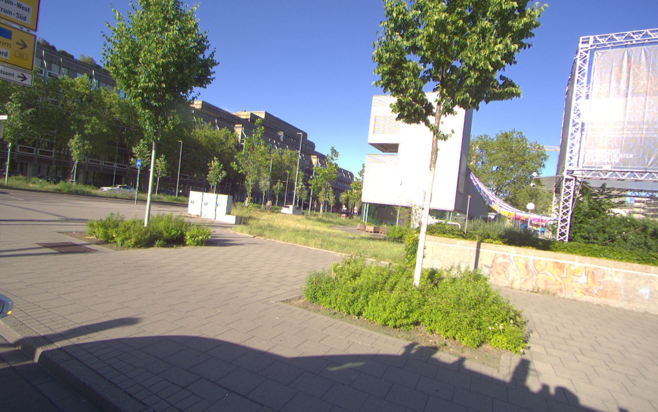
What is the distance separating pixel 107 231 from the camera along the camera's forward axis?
8008 mm

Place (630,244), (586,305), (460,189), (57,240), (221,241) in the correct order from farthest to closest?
(460,189), (630,244), (221,241), (57,240), (586,305)

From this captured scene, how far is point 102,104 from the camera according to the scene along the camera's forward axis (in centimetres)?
5646

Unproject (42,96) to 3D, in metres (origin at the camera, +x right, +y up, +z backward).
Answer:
(-41.37, 16.39, -48.59)

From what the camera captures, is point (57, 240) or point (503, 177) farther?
point (503, 177)

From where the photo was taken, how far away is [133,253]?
23.0 feet

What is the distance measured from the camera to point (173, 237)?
8556 mm

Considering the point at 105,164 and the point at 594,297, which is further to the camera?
the point at 105,164

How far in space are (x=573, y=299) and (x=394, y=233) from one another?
16.7 meters

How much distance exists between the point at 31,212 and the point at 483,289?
1524 centimetres

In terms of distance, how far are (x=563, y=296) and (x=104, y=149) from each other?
62.5 m

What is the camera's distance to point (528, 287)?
776 centimetres

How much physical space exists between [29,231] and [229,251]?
16.1 ft

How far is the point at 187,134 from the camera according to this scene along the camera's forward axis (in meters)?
9.12

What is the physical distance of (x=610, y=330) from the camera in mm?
5281

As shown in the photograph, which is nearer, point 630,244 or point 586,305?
point 586,305

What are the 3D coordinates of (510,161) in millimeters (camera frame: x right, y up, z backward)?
(34552, 9893, -64782)

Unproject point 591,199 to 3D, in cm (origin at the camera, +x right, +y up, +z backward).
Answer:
(1120, 66, -1451)

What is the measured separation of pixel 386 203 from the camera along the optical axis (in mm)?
34579

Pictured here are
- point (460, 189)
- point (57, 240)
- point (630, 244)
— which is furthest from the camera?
point (460, 189)

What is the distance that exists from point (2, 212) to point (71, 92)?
1924 inches

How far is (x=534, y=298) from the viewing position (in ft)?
23.2

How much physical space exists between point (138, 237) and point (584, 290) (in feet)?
32.1
